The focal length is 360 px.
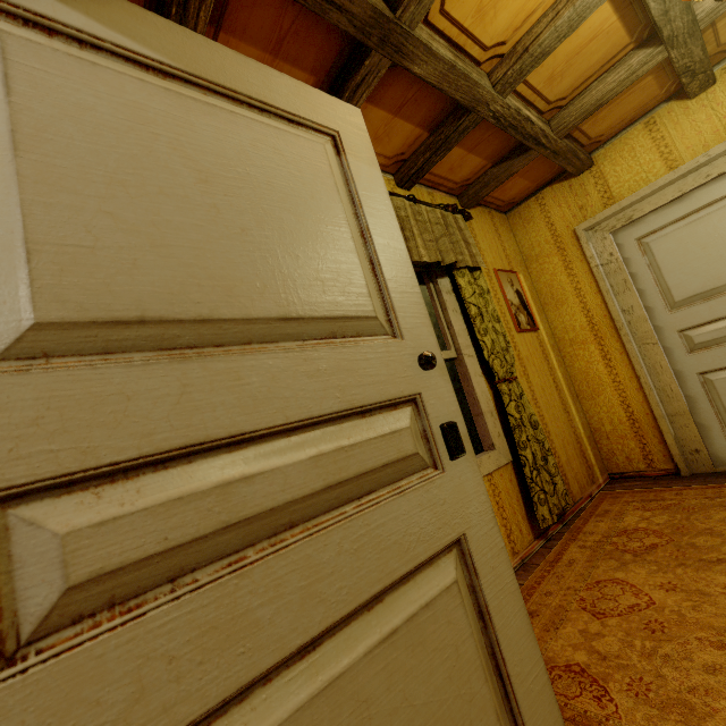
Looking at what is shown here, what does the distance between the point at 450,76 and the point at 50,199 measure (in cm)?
218

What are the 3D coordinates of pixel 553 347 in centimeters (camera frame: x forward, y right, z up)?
(363, 190, 15)

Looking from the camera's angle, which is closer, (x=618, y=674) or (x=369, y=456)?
(x=369, y=456)

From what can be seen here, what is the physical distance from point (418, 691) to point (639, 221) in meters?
3.83

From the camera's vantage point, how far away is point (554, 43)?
6.57 ft

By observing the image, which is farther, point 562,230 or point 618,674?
point 562,230

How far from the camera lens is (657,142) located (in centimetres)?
297

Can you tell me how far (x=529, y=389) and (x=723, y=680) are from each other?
209 centimetres

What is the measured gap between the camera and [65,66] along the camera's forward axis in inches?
26.6

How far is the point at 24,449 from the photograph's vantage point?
0.48 m

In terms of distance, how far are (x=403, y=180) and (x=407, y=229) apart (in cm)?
61

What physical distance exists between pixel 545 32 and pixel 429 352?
213 cm

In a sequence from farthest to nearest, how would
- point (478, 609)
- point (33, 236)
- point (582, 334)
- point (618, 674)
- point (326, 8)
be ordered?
point (582, 334) > point (326, 8) > point (618, 674) > point (478, 609) > point (33, 236)

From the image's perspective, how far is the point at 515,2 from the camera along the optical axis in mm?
1846

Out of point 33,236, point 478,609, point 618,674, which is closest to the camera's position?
point 33,236

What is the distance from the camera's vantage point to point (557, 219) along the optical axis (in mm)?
3592

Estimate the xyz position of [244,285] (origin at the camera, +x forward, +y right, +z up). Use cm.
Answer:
(76, -25, 16)

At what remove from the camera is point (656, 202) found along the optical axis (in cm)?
301

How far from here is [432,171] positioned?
9.71 feet

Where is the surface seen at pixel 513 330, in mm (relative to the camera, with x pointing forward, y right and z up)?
(3240, 1342, 289)

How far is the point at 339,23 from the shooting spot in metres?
1.59

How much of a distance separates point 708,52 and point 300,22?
2.92 meters

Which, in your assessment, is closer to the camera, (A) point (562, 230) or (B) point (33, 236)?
(B) point (33, 236)
